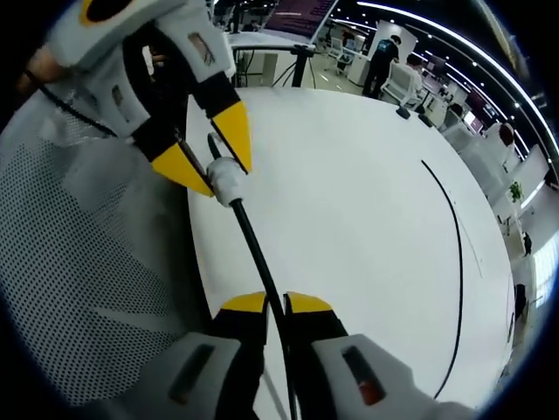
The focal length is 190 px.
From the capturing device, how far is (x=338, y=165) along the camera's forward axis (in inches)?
11.83

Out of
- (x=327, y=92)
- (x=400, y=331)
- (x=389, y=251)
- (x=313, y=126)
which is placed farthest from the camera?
(x=327, y=92)

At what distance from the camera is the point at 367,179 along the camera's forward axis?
29.7 centimetres

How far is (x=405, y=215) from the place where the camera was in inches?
10.68

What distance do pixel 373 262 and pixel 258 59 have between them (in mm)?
2920

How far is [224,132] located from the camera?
97 millimetres

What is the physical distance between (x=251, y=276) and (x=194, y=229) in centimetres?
8.7

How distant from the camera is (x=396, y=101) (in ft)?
6.36

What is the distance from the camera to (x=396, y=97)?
73.20 inches

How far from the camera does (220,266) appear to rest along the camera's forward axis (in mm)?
185

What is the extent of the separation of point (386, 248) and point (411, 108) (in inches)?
112.91

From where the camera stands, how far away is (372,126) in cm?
42.3

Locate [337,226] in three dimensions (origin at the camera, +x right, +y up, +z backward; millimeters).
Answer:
(77, -19, -236)

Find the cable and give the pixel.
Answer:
[252,246]

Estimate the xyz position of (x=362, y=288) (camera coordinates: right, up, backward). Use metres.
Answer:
(0.100, -0.093, -0.196)

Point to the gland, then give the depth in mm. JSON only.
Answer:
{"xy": [223, 178], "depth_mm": 107}

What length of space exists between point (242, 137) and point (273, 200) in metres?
0.14

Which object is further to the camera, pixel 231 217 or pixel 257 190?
pixel 257 190

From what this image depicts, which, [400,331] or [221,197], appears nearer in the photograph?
[221,197]
